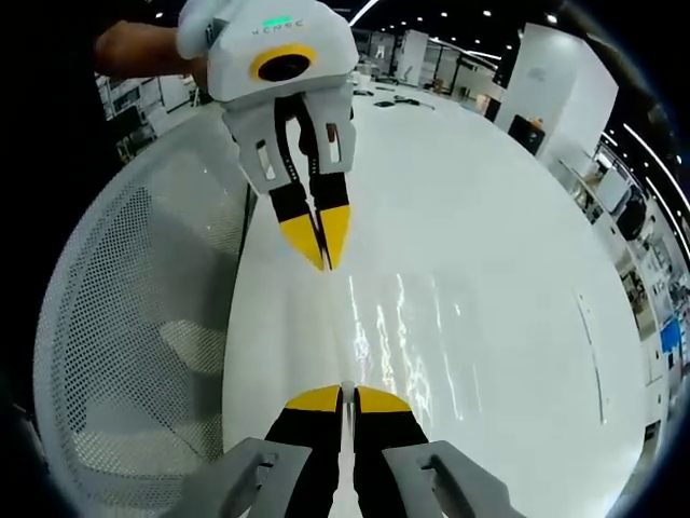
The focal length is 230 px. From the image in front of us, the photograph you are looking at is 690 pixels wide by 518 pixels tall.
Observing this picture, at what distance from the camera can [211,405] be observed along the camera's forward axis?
0.16 metres

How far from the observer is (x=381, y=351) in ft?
0.66

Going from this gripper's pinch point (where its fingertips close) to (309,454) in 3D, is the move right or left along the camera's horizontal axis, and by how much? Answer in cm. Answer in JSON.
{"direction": "left", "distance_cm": 2.3}

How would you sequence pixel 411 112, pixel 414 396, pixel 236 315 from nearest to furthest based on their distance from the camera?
pixel 414 396, pixel 236 315, pixel 411 112

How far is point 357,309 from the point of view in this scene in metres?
0.22

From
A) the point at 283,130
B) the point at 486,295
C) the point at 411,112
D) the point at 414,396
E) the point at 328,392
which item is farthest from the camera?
the point at 411,112

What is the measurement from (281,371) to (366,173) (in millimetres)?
328

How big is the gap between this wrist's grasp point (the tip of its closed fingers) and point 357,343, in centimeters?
7.7

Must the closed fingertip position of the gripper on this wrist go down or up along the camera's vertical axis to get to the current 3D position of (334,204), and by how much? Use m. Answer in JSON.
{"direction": "up", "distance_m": 0.102}

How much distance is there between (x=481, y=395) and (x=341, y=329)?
164 millimetres

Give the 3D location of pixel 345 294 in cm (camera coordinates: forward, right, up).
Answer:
(23.1, 0.0, -1.8)

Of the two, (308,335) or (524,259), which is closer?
(308,335)

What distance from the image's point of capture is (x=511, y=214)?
14.48 inches

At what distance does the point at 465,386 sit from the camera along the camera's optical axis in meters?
0.19

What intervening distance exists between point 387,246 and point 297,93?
201mm

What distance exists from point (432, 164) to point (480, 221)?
17.7 cm

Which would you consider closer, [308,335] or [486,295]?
[308,335]

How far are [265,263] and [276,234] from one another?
4.5 centimetres

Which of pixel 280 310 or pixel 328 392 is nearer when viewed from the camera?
pixel 328 392

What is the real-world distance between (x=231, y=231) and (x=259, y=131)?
0.18m

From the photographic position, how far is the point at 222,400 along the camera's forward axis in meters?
0.16

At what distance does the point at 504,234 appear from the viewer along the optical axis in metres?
0.32

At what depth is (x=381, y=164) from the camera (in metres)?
0.39

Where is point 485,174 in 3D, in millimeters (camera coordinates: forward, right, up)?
(452, 353, 258)

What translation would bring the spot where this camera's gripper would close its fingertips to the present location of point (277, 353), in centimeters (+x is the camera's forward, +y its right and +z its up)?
(6.3, -7.2, -1.4)

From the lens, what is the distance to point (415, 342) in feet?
0.69

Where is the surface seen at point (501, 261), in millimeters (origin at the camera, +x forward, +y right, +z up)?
(286, 237, 23)
